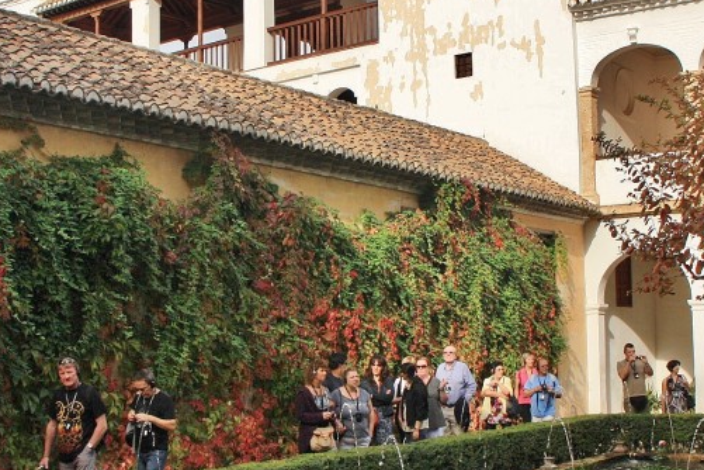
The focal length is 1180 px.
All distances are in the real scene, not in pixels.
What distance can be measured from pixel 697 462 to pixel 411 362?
4267mm

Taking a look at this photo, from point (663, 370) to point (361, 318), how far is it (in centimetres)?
1064

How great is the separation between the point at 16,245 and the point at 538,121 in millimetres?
13177

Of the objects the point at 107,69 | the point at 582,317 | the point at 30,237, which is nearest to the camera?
the point at 30,237

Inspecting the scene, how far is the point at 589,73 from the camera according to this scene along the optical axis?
21678 mm

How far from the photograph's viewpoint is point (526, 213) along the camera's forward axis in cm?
2004

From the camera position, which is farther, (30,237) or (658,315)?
(658,315)

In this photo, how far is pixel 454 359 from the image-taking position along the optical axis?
1484cm

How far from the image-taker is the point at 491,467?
1377 cm

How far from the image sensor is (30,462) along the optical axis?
10.9 meters

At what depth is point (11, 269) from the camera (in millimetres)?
10775

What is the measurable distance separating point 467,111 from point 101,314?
499 inches

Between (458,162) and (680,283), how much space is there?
6.24 metres

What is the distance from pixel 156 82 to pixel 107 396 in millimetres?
4210

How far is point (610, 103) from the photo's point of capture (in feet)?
75.7

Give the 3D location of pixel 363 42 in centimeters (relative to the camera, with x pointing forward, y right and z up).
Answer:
(2437, 23, 396)

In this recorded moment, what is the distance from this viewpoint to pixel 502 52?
74.0 ft

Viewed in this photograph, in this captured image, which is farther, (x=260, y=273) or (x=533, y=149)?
(x=533, y=149)

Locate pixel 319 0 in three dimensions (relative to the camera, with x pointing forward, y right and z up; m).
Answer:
(27.32, -0.75, 5.41)

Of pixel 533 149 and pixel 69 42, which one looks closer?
pixel 69 42

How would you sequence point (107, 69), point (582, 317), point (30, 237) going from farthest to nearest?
1. point (582, 317)
2. point (107, 69)
3. point (30, 237)

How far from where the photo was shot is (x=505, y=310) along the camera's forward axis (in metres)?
19.0

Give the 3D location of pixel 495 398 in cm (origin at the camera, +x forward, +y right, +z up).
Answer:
(1695, 206, -236)
